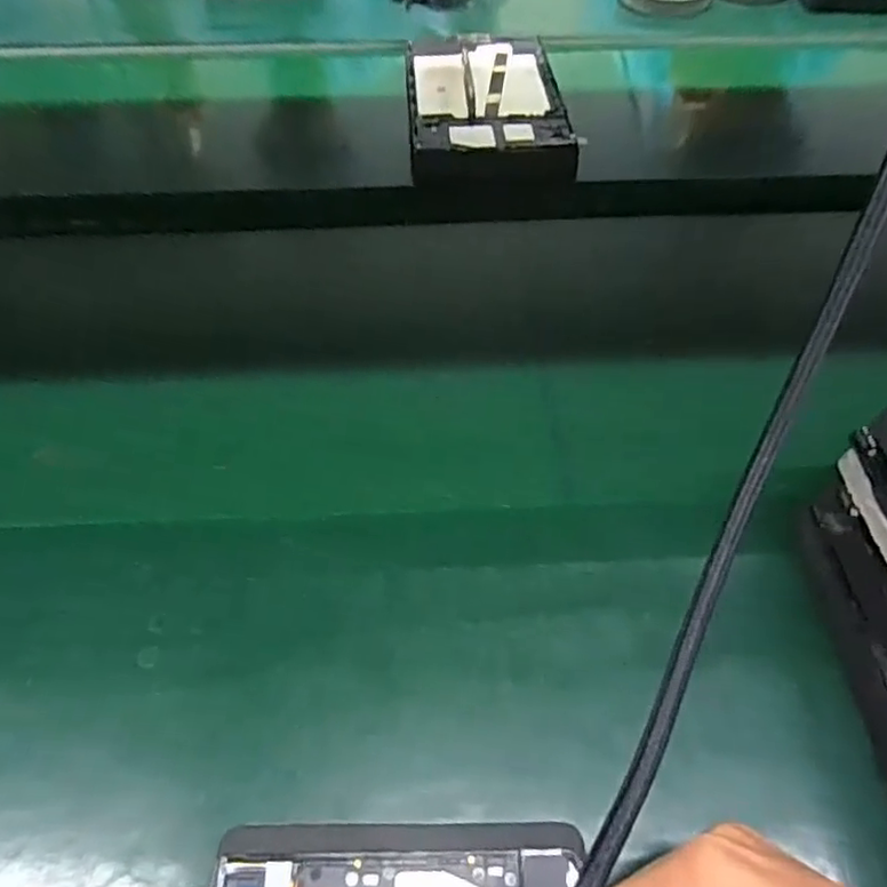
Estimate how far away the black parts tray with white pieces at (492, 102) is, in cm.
68.3
